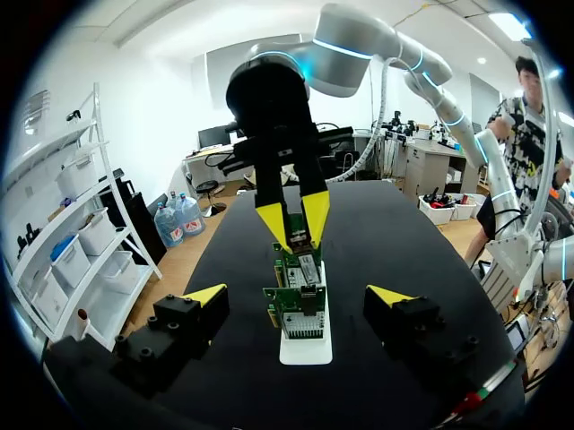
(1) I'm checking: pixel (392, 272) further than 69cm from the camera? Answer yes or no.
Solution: no
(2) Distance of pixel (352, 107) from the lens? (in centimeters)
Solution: Maybe 253.2cm.
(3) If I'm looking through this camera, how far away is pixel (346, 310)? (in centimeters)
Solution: Around 29.8cm.
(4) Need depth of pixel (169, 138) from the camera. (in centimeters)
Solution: It's 207.2cm away.
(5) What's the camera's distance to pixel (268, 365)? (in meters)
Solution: Roughly 0.221m from the viewpoint.
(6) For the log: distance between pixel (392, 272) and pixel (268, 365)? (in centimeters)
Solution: It comes to 30.2cm.
